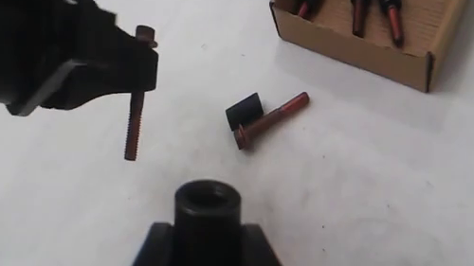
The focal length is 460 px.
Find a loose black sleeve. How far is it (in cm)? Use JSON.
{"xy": [244, 111], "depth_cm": 37.1}
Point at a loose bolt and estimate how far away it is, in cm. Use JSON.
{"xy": [274, 119], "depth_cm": 36.9}
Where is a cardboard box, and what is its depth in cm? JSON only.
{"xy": [351, 52], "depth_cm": 35.6}
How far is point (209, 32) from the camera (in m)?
0.45
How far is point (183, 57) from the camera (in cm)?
44.9
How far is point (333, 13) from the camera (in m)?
0.40
